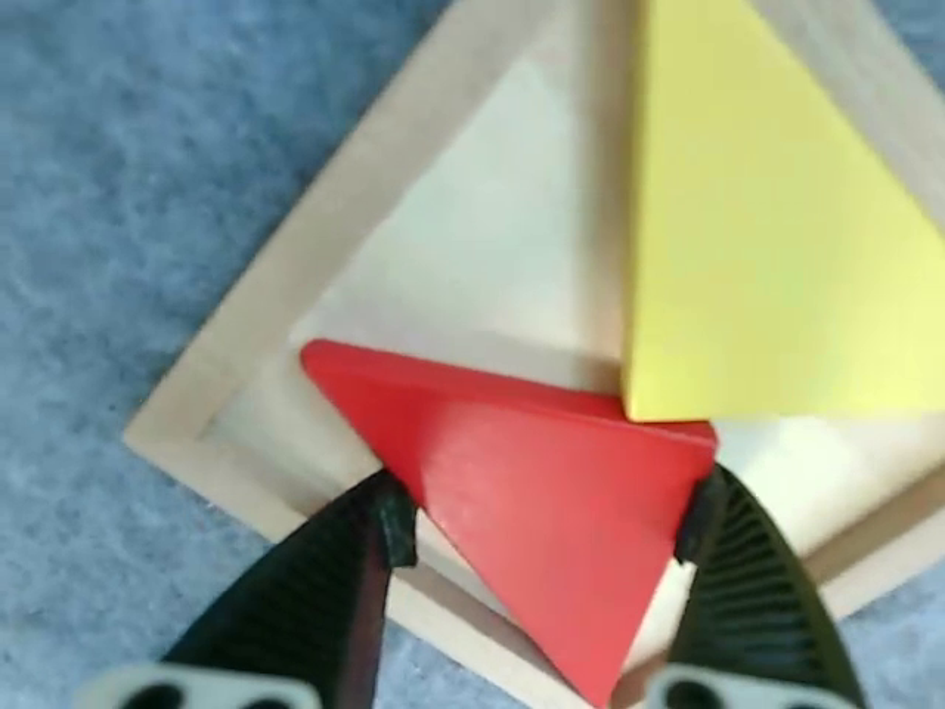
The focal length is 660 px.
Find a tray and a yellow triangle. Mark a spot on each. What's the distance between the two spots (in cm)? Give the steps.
Tray: at (253, 324), depth ≈ 9.9 cm
Yellow triangle: at (752, 235), depth ≈ 8.5 cm
Gap across the image ≈ 6.9 cm
Depth gap = 9.9 - 8.5 = 1.4 cm
Total distance = √(gap across the image² + depth gap²) = √(6.9² + 1.4²) = 7.0 cm
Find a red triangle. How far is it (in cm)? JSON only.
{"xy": [502, 467], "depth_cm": 10.8}
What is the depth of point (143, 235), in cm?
9.6
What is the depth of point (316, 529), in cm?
9.7
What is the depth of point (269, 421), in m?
0.110
